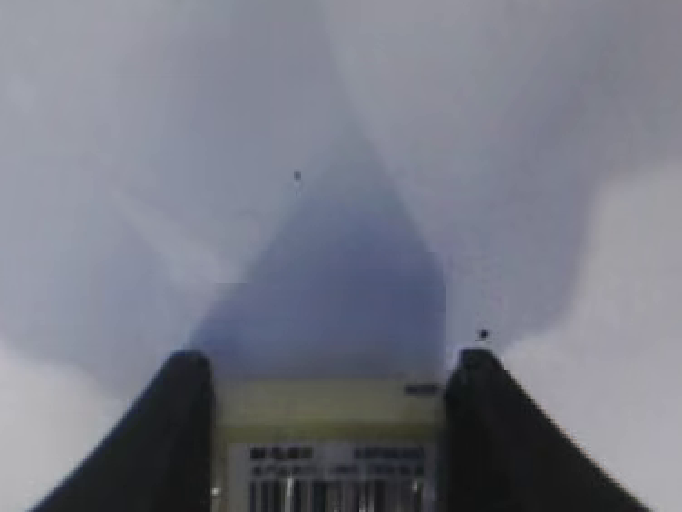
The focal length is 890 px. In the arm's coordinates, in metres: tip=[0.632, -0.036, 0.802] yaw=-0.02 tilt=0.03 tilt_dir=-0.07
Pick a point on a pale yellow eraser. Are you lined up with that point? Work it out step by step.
Pale yellow eraser: pixel (325, 491)
Spot straight below the gripper: (324, 377)
Error right in the image ≈ -0.001 m
Error up in the image ≈ -0.007 m
Image right, in the arm's axes = (cos(yaw), sin(yaw)) = (cos(-0.02), sin(-0.02)) = (1.000, -0.020)
Image up, in the arm's axes = (-sin(yaw), cos(yaw)) = (0.020, 1.000)
Move = error right × image right + error up × image up = -0.001 × (1.000, -0.020) + (-0.007) × (0.020, 1.000) = (-0.001, -0.007) m
Target = tip + move = (0.632, -0.036) + (-0.001, -0.007) = (0.631, -0.043) m
Distance to move = √((-0.001)² + (-0.007)²) = 0.007 m
Lined up (within 0.02 m)? 0.007 < 0.02, so yes
